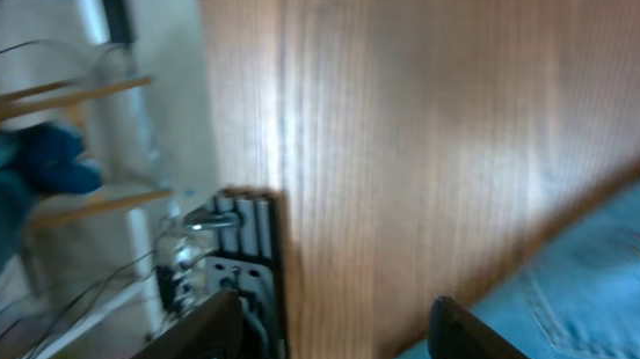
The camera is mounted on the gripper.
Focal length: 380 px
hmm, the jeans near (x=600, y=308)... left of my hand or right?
Right, no doubt.
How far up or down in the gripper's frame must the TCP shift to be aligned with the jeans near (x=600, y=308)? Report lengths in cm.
It's 10.2 centimetres down in the gripper's frame.
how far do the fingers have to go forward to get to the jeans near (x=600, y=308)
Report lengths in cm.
10.2 centimetres along the approach axis.
